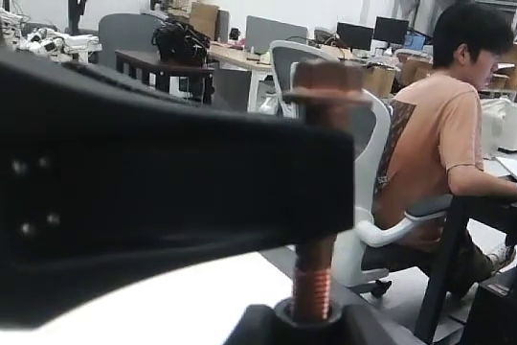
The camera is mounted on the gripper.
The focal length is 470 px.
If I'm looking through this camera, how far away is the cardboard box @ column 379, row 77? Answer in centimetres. 322.8
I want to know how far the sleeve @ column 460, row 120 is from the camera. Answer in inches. 54.4
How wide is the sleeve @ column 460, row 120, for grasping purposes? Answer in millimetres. 110
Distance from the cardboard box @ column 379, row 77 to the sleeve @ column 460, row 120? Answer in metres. 1.956
